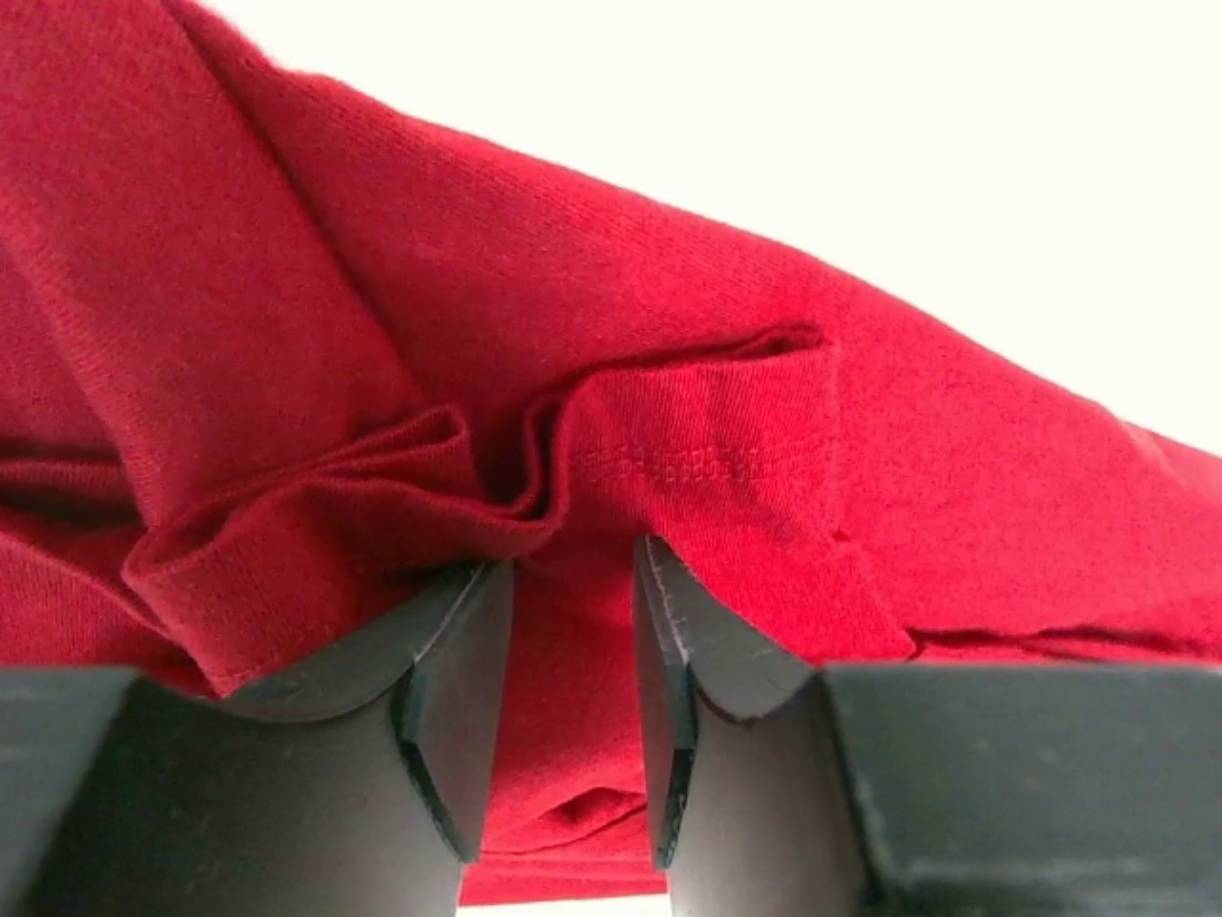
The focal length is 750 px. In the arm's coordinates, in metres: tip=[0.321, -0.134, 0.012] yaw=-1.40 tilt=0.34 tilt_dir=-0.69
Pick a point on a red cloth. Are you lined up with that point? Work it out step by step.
Red cloth: pixel (764, 344)
Spot straight below the gripper: (569, 550)
Gap right in the picture ≈ 0.038 m
Gap up in the picture ≈ 0.038 m
Picture right, in the arm's axes = (cos(yaw), sin(yaw)) = (cos(-1.40), sin(-1.40)) = (0.170, -0.985)
Picture up, in the arm's axes = (-sin(yaw), cos(yaw)) = (0.985, 0.170)
Move = gap right × picture right + gap up × picture up = 0.038 × (0.170, -0.985) + 0.038 × (0.985, 0.170) = (0.044, -0.031) m
New position = tip + move = (0.321, -0.134) + (0.044, -0.031) = (0.365, -0.165) m
Distance to move = √(0.044² + (-0.031)²) = 0.054 m
Lined up (within 0.02 m)? 0.054 ≥ 0.02, so no
